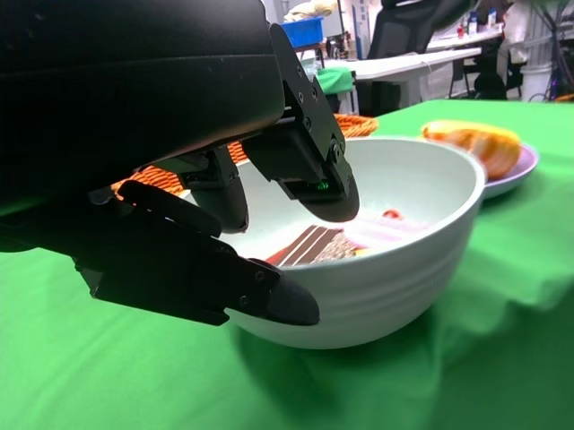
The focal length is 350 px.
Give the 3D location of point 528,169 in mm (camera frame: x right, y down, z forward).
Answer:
(238, -47, 351)

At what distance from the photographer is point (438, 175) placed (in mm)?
277

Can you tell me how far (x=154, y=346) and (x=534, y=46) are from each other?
2914 millimetres

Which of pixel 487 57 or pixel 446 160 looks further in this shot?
pixel 487 57

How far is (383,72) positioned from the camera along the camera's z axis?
3.993 ft

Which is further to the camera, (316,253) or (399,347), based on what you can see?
(316,253)

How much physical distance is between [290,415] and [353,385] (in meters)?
0.040

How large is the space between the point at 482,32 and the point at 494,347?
118.38 inches

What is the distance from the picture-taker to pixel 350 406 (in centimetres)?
19.2

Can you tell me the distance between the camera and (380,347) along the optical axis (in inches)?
8.83

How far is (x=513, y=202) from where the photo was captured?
35.3 centimetres

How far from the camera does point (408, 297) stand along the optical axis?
0.180m

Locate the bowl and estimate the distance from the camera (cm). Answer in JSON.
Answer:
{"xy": [404, 260], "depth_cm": 17.1}

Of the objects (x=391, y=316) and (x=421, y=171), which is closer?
(x=391, y=316)

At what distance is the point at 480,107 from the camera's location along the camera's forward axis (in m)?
0.692

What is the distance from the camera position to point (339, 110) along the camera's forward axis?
44.83 inches

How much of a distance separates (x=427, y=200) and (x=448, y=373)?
5.33 inches

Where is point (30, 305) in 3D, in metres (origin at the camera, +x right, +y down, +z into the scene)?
(-0.257, 0.088, 0.339)
